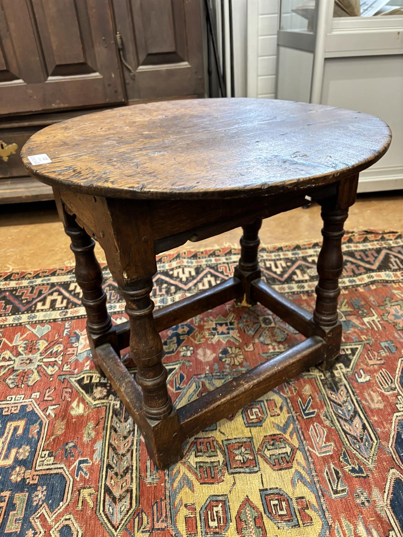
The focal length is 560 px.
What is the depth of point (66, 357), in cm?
142.7
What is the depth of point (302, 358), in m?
1.254
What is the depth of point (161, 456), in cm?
109.7
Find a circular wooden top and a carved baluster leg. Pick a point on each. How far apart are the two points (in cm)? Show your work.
Circular wooden top: pixel (206, 149), depth ≈ 99.6 cm
Carved baluster leg: pixel (139, 311), depth ≈ 97.6 cm
Difference across the image ≈ 30.8 cm
Depth difference = 99.6 - 97.6 = 2.0 cm
Distance = sqrt(difference across the image^2 + depth difference^2) = sqrt(30.8^2 + 2.0^2) = 30.9 cm
